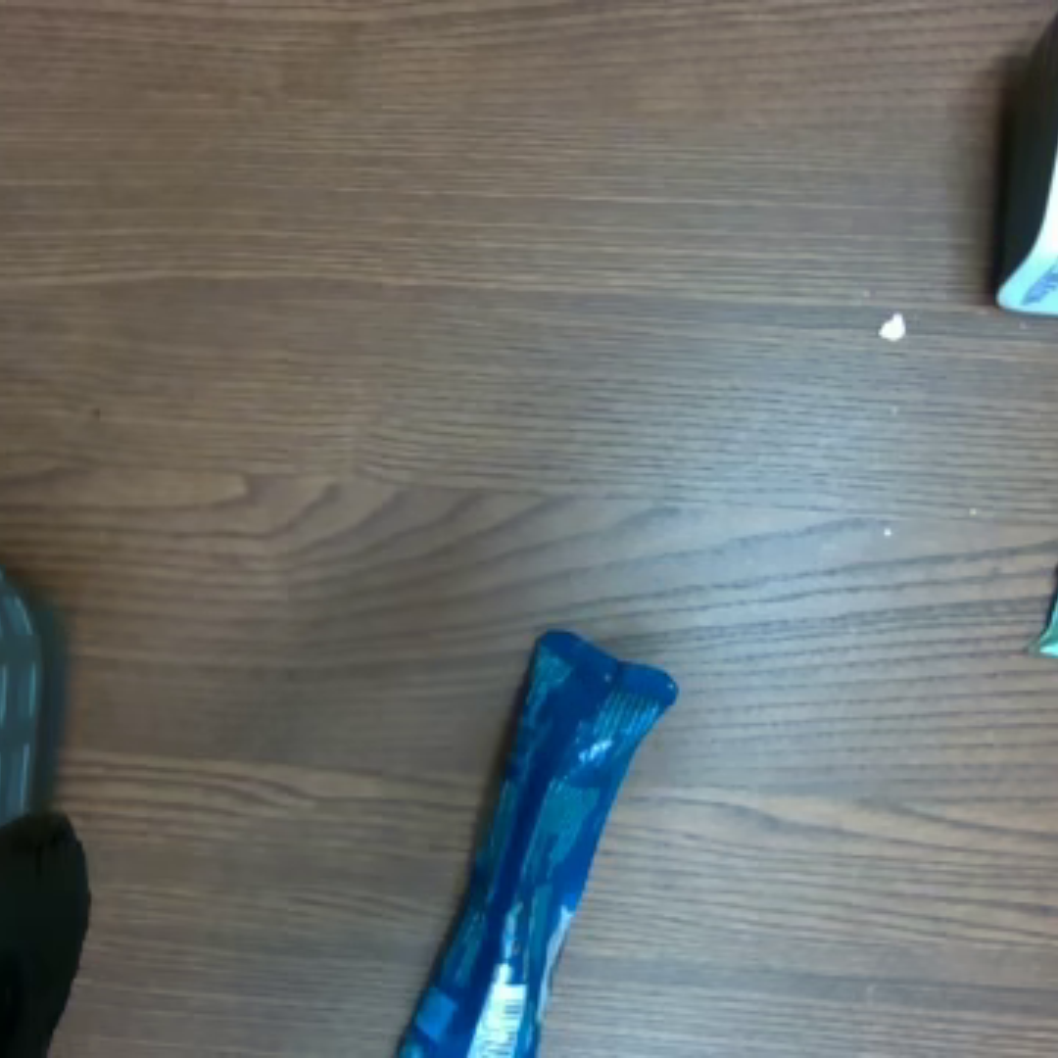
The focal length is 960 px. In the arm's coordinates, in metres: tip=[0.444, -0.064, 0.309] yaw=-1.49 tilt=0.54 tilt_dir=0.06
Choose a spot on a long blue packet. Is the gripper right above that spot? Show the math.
Long blue packet: at (601, 700)
Going straight down, the gripper lands at: (562, 680)
Gap right in the picture ≈ 0.014 m
Gap up in the picture ≈ -0.007 m
Picture right, in the arm's axes = (cos(yaw), sin(yaw)) = (cos(-1.49), sin(-1.49)) = (0.081, -0.997)
Picture up, in the arm's axes = (-sin(yaw), cos(yaw)) = (0.997, 0.081)
Move = gap right × picture right + gap up × picture up = 0.014 × (0.081, -0.997) + (-0.007) × (0.997, 0.081) = (-0.006, -0.015) m
Target = tip + move = (0.444, -0.064) + (-0.006, -0.015) = (0.438, -0.079) m
Length of the move = √((-0.006)² + (-0.015)²) = 0.016 m
Lined up (within 0.02 m)? 0.016 < 0.02, so yes
